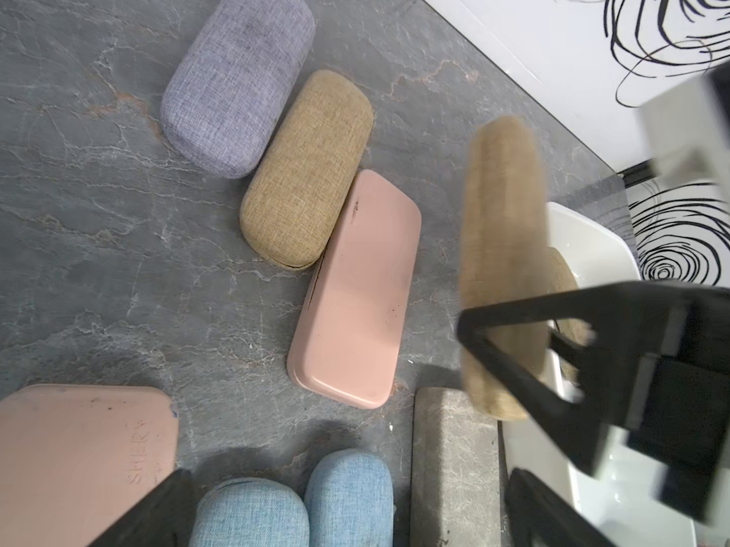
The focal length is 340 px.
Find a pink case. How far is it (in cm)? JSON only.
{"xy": [344, 350], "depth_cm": 21.7}
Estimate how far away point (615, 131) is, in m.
0.65
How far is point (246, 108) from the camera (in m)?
0.21
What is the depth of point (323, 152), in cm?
23.6
